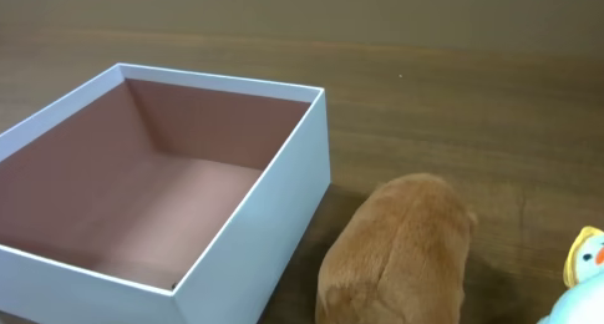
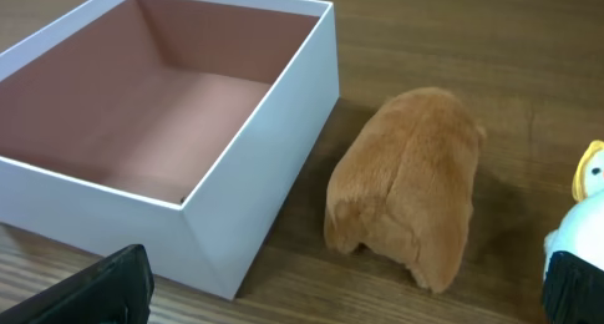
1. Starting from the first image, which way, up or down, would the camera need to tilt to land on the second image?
down
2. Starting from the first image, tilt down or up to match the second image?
down
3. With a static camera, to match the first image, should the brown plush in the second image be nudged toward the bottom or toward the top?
toward the bottom
